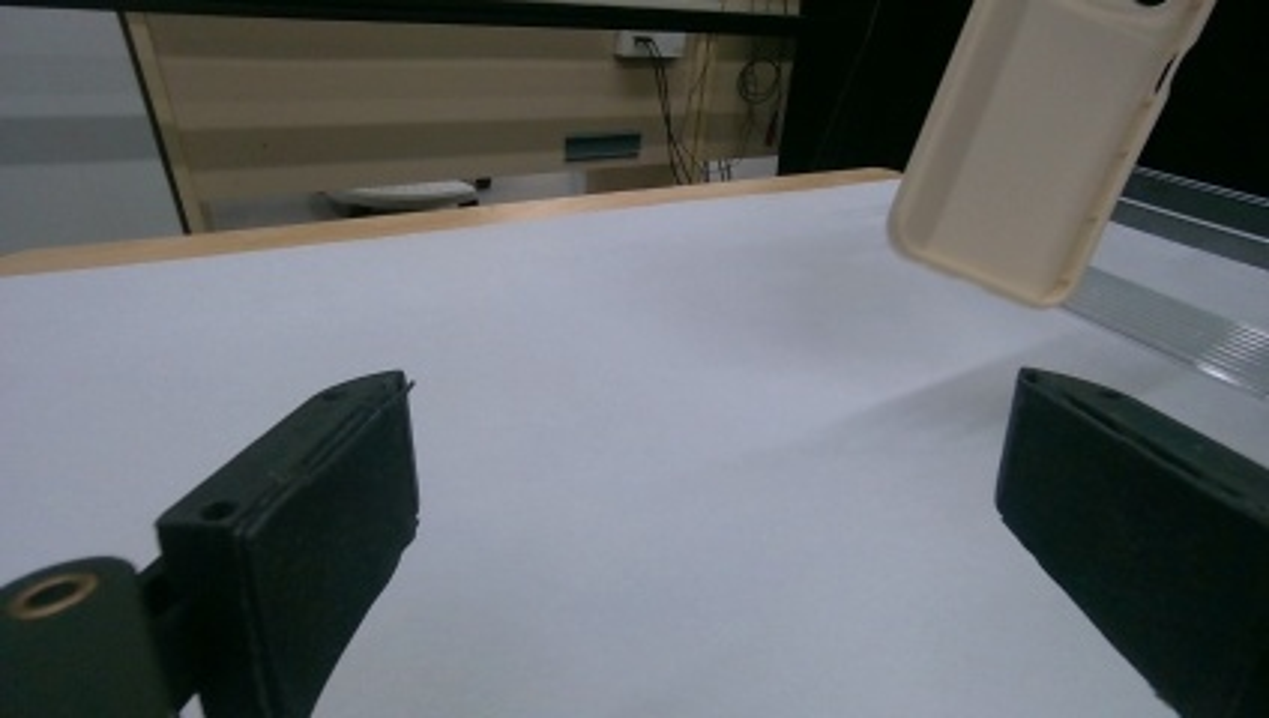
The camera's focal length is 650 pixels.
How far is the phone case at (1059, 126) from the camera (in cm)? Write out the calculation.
Physical size ≈ 8.0 cm
Opposite edges: (947, 72), (1133, 163)
Size in the image = √((1133 − 947)² + (163 − 72)²) = 207 px
Depth = focal length × physical size / size in the image = 650 × 8.0 / 207 = 25.1 cm
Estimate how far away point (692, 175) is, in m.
1.802
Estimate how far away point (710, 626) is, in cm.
18.7
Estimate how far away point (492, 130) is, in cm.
145.8
